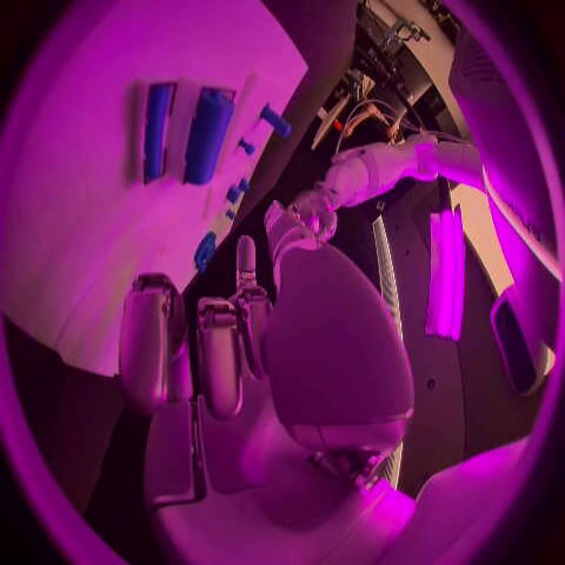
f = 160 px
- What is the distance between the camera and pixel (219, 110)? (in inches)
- about 2.9 inches
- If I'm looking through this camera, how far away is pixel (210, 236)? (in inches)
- about 11.4 inches
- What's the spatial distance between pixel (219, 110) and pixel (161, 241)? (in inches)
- about 5.0 inches
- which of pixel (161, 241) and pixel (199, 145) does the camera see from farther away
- pixel (161, 241)
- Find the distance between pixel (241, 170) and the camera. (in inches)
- about 9.7 inches
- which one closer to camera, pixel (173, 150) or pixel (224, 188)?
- pixel (173, 150)
